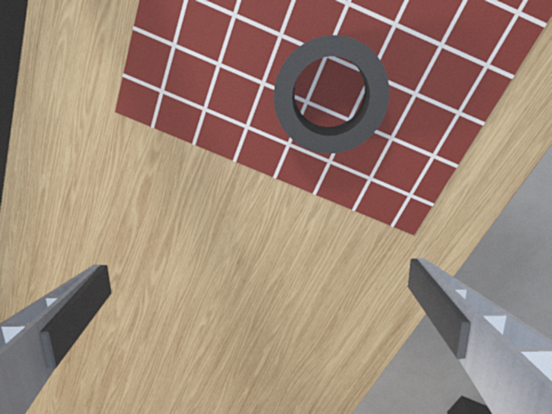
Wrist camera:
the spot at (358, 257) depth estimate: 50.5 cm.
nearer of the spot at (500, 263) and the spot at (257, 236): The spot at (257, 236).
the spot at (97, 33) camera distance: 42.9 cm.
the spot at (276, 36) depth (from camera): 41.1 cm.
